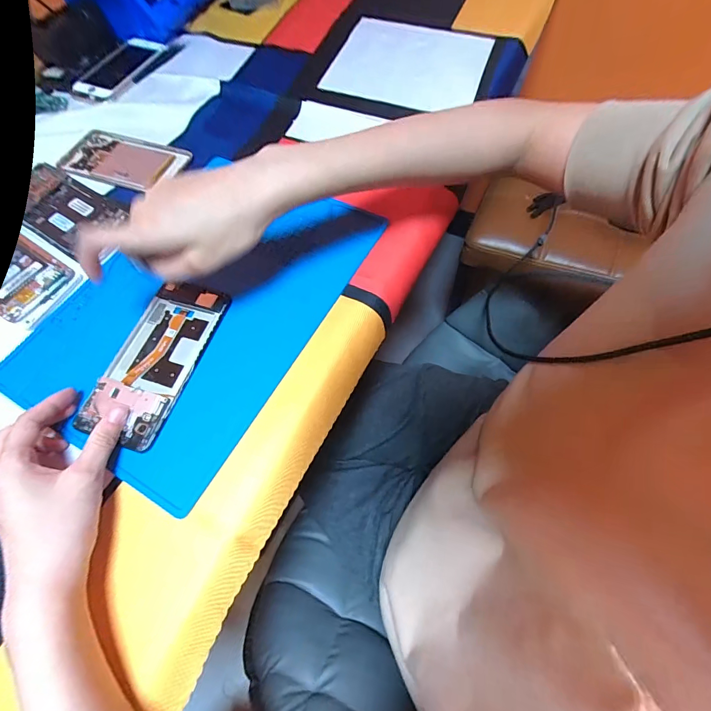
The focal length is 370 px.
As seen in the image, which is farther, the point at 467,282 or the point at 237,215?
the point at 467,282

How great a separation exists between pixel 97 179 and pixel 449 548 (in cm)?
56.2

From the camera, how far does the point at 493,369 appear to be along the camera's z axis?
0.63 meters

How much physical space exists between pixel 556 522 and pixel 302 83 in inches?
23.44

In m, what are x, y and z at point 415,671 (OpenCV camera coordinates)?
(0.053, 0.283, 0.334)

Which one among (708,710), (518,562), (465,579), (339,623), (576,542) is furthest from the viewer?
(339,623)

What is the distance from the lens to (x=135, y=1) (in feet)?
1.72

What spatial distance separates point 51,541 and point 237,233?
0.22 meters

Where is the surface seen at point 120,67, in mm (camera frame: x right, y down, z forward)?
(-364, -445, 577)

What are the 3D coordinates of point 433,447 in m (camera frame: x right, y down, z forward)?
(0.102, 0.120, 0.489)

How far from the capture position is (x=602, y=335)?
280 mm

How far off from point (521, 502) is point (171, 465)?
28.4 centimetres

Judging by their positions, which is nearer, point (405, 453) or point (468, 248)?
point (405, 453)

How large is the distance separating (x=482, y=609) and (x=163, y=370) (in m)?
0.33

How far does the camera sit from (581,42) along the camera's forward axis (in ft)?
1.96

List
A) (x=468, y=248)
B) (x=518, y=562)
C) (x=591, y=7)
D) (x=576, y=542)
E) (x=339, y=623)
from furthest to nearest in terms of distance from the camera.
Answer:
1. (x=468, y=248)
2. (x=591, y=7)
3. (x=339, y=623)
4. (x=518, y=562)
5. (x=576, y=542)

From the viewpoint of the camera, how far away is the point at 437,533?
375 mm

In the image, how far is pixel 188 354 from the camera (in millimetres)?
322

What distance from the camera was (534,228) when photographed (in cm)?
79.8

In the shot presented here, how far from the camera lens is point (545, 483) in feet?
0.98

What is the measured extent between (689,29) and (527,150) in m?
0.29

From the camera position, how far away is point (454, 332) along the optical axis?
0.67 meters

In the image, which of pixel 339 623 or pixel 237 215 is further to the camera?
pixel 339 623
